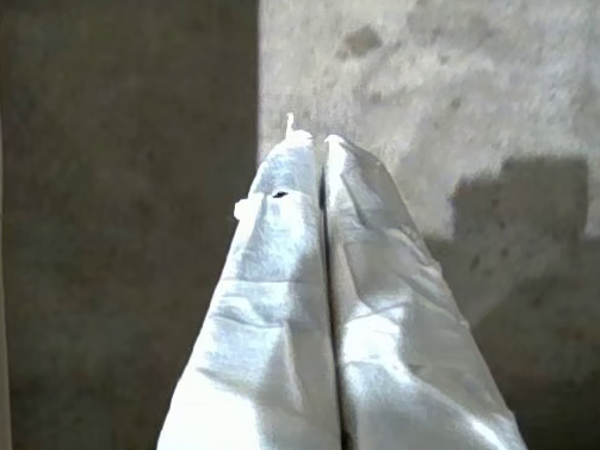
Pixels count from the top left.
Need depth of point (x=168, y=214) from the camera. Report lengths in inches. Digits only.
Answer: 21.1
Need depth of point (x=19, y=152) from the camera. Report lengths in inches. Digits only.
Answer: 20.5
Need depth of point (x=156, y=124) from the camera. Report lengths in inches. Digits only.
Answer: 20.6
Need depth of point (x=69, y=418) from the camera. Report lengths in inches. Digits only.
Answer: 22.2
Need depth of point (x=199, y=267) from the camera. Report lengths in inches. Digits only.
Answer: 21.4
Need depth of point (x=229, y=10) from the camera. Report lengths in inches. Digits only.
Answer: 20.1
